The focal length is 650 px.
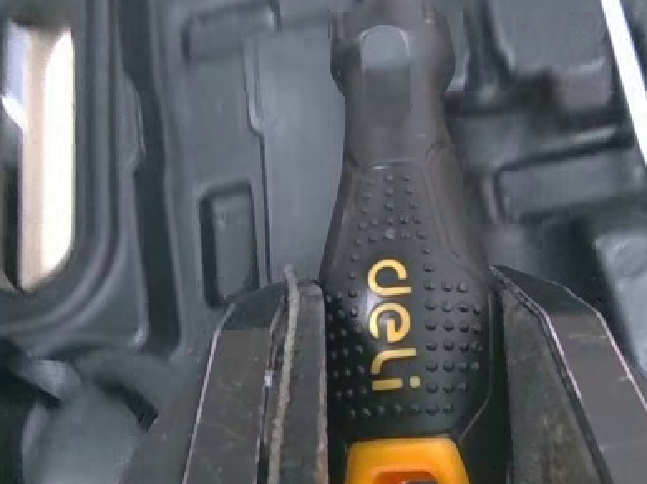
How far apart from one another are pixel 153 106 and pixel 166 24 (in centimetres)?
2.6

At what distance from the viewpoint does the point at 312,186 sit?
0.455ft

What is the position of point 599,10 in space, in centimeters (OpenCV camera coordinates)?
(5.6, -4.7, 12.8)

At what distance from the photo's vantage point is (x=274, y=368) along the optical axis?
68 mm

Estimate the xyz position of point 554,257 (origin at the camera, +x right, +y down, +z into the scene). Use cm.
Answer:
(4.5, 0.3, 12.6)

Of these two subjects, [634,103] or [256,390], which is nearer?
[256,390]

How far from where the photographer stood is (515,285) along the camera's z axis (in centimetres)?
8.1

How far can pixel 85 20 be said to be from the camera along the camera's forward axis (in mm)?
161

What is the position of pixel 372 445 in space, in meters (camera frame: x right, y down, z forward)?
(0.006, 0.024, 0.078)

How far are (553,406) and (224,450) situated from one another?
3.2 centimetres

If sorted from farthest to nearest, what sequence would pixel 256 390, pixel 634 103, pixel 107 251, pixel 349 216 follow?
1. pixel 107 251
2. pixel 634 103
3. pixel 349 216
4. pixel 256 390

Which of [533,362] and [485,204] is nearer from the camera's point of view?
[533,362]

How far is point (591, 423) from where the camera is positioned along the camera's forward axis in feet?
0.189

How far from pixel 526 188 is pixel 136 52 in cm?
10.2

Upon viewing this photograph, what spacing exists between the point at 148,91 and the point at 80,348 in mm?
64

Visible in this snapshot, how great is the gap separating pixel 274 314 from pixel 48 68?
14.1 centimetres

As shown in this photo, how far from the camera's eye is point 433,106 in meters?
0.087

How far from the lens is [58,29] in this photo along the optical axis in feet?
0.596

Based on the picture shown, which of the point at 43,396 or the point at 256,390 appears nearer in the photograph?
the point at 256,390

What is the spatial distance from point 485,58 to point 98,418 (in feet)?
0.373

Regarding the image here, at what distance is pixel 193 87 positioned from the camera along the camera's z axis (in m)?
0.168

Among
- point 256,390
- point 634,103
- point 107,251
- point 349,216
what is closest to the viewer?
point 256,390

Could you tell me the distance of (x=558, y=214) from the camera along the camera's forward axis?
12.9 centimetres
